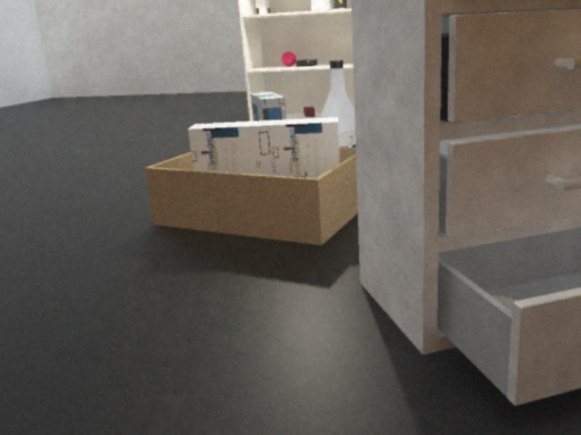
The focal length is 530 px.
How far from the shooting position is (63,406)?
0.581m

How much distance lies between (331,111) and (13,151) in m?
1.411

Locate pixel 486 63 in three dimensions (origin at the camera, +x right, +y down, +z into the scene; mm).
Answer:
(192, -152, 510)

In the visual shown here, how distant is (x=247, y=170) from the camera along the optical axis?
1.079 metres

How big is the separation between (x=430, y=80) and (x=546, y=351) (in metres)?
0.277

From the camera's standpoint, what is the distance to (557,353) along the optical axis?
0.486 metres

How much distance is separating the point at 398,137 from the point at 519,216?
157mm

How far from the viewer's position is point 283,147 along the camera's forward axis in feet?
3.471

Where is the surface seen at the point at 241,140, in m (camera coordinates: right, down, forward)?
(-0.097, -0.153, 1.059)

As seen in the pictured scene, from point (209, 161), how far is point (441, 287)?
611 mm

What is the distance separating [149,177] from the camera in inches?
42.63

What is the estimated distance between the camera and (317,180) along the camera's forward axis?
0.908 m

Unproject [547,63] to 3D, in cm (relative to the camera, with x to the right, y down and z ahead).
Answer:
(26.2, -15.7, 52.6)

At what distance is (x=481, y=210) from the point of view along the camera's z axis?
56.0cm

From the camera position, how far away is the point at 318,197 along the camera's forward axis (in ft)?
3.012

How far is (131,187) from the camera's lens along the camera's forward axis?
1.410m

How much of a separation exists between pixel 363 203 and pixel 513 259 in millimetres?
212
